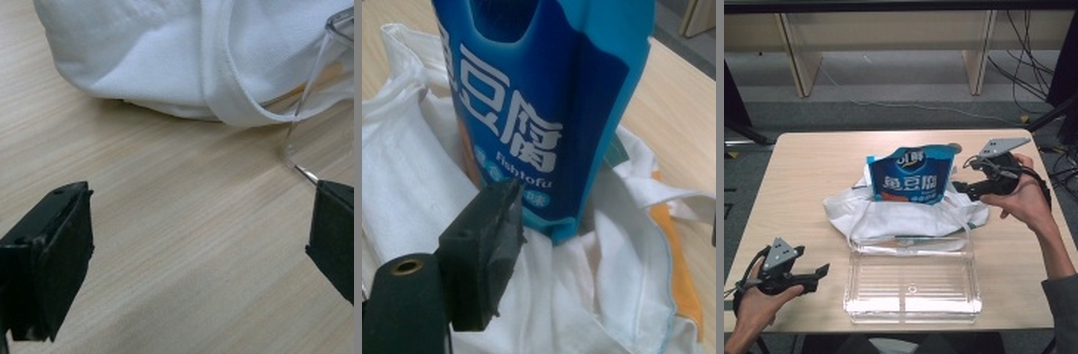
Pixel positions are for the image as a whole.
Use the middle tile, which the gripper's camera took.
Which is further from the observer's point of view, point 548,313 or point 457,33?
point 548,313

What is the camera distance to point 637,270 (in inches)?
8.24

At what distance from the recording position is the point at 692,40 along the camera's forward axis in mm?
1398

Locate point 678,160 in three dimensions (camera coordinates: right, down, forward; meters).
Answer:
(0.147, -0.018, 0.321)

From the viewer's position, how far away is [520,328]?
0.183 meters

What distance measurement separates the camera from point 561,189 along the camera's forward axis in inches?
6.93

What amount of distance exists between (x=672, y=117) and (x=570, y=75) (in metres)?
0.278

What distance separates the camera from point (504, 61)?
0.494 ft

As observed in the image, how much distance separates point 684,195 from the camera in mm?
197

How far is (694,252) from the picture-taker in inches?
10.30

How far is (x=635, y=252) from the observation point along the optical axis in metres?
0.213

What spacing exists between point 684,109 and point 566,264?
25.8 centimetres

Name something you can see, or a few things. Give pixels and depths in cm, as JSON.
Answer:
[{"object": "pouch", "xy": [548, 111], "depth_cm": 13.7}]

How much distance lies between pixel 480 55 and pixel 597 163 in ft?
0.261

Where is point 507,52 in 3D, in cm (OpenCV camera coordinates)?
(-1.3, -5.5, 14.6)

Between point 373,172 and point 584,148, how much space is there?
0.142 m

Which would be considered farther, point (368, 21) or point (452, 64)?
point (368, 21)

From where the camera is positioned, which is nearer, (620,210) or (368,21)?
(620,210)
